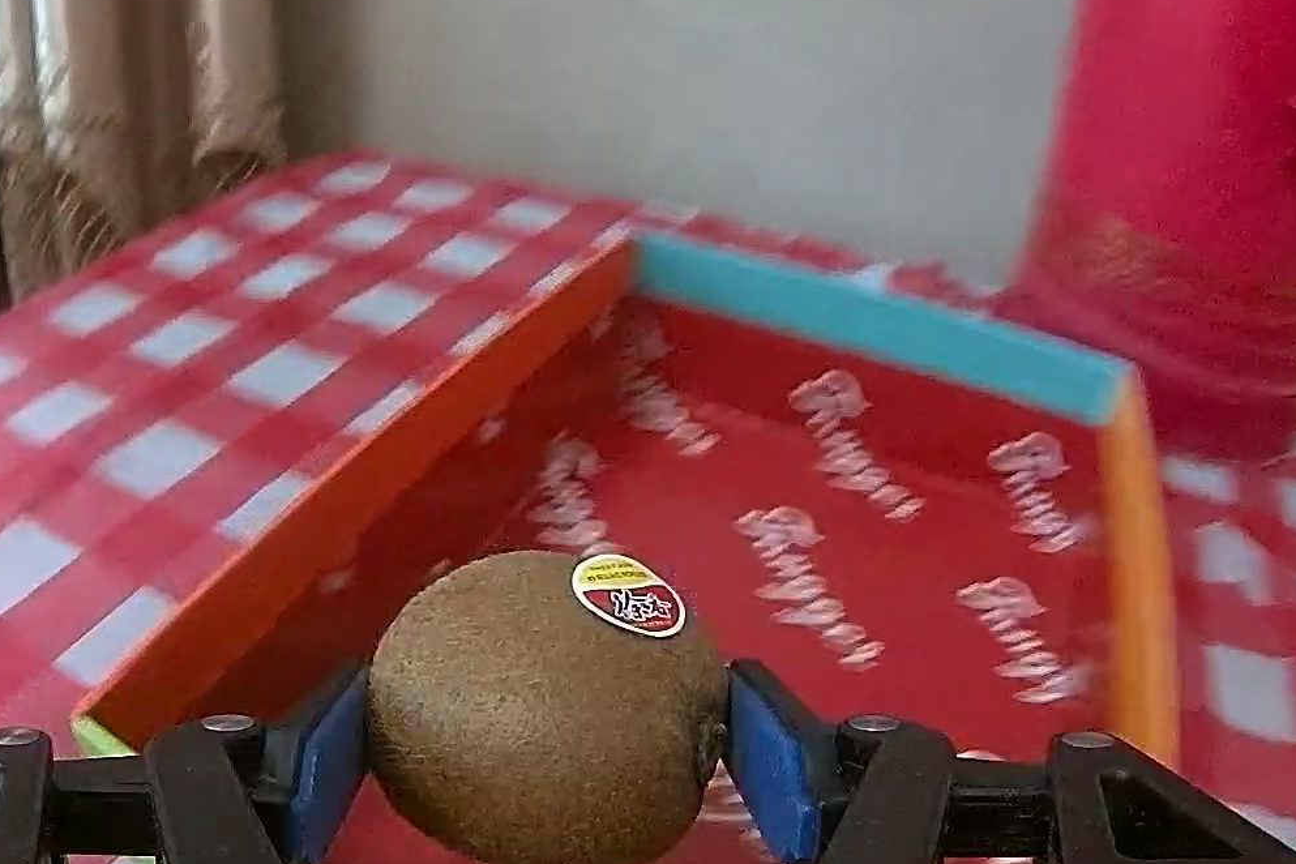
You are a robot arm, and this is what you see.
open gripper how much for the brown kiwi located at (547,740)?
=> 49mm.
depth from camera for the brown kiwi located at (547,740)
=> 118mm.
